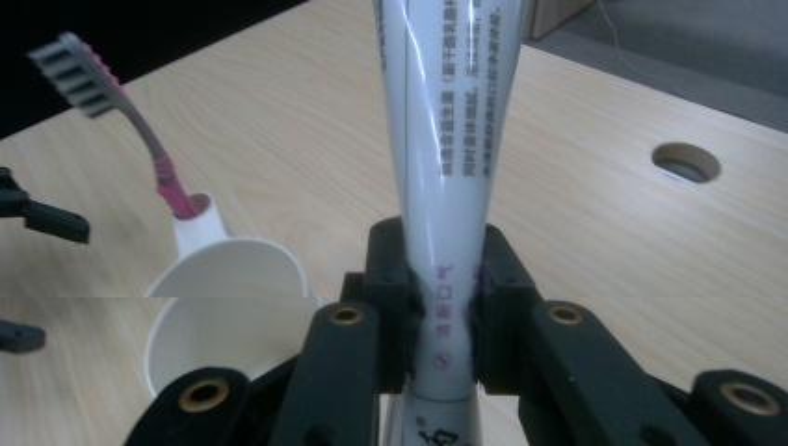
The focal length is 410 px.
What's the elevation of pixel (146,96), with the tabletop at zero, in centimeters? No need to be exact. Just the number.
0

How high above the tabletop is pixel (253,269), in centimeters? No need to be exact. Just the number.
8

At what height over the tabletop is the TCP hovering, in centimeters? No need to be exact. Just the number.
16

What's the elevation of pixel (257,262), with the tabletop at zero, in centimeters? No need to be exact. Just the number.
9

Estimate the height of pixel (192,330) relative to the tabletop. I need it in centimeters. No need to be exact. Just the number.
8

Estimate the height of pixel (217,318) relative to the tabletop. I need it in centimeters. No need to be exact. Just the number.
7

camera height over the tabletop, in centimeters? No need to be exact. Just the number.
25

